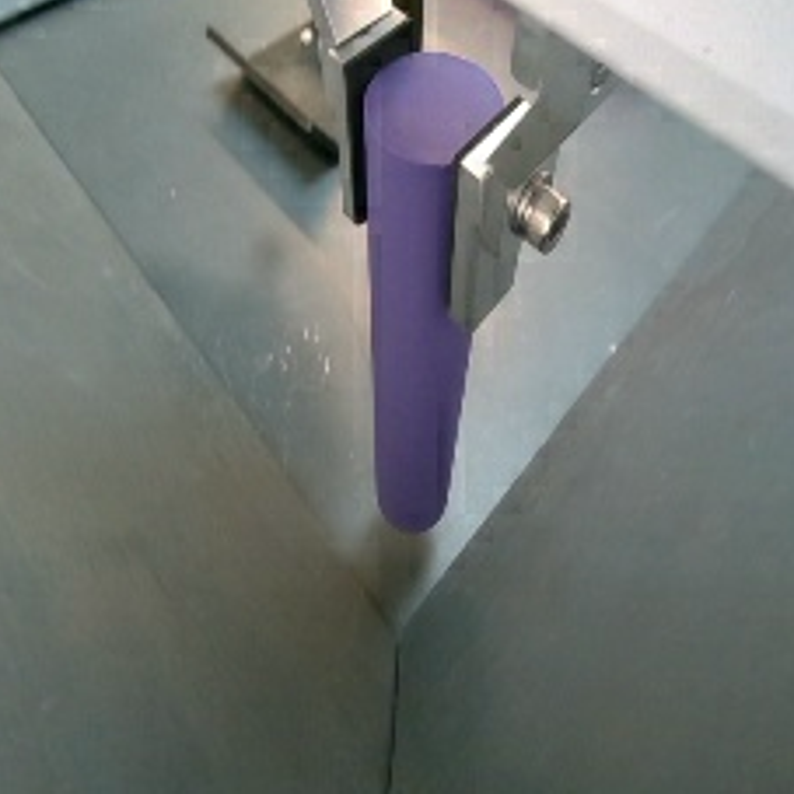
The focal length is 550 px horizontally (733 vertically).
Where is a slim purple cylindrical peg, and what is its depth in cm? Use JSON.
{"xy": [424, 110], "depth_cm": 12.3}
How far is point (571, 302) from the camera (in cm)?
33.0
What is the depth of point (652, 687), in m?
0.147
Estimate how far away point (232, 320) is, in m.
0.318
